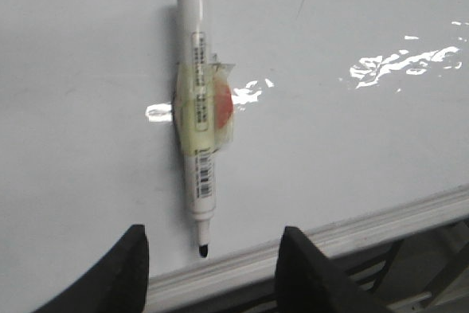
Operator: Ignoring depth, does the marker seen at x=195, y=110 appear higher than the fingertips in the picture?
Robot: yep
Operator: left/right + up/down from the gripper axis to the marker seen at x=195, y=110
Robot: 0.8 cm to the left; 2.2 cm up
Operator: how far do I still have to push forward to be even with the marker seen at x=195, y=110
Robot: 7.9 cm
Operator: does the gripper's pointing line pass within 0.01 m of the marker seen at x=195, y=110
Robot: nope
